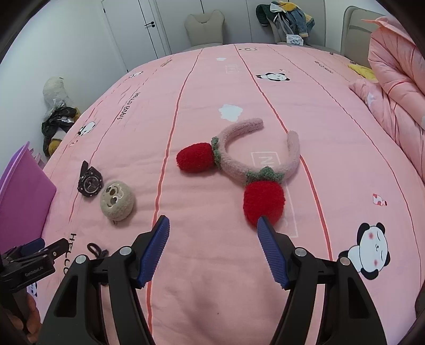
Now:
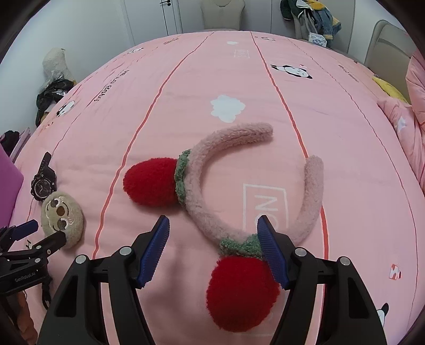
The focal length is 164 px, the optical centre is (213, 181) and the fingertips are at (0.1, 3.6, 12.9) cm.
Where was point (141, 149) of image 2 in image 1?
[178, 144]
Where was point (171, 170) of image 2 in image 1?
[208, 146]
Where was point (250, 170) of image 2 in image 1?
[253, 145]
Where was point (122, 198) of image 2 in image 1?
[173, 173]
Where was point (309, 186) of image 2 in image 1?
[290, 146]
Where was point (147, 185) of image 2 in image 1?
[196, 156]
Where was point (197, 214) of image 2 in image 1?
[229, 163]
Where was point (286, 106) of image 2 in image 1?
[271, 105]
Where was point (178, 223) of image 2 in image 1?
[216, 177]
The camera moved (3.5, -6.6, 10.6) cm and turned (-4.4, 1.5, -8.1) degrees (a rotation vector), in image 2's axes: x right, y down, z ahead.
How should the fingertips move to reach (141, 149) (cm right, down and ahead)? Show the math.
In image 1: (178, 144)
Lens distortion: too large to triangulate
Estimated depth ≈ 21.4 cm
Right of the camera ≈ -10.2 cm
Down from the camera ≈ -4.5 cm
From the fingertips = (right, down, depth) - fingertips = (-10.2, -4.5, 21.4) - (0.1, 3.6, 12.9) = (-10.3, -8.1, 8.5) cm
Is that point where the fingertips would close? no
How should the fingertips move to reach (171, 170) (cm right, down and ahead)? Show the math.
In image 1: (208, 146)
Lens distortion: small
Without the rotation = (208, 146) rotated by (4.4, -1.5, 8.1) degrees = (210, 132)
Parallax in x = 210 - 171 = 39 px
Pixels from centre = 210 - 213 = -3 px
Depth = (focal length × move right - pixels from centre × move ahead) / parallax = (164 × 3.5 - (-3) × 10.6) / 39 = (574 - (-31.8)) / 39 = 605.8 / 39 = 15.5 cm
Right of the camera = (x - centre x) × depth / focal length = (171 - 213) × 15.5 / 164 = -4.0 cm
Down from the camera = (y - centre y) × depth / focal length = (170 - 181) × 15.5 / 164 = -1.0 cm
From the fingertips = (right, down, depth) - fingertips = (-4.0, -1.0, 15.5) - (0.1, 3.6, 12.9) = (-4.1, -4.6, 2.6) cm
Is that point where the fingertips would close? no
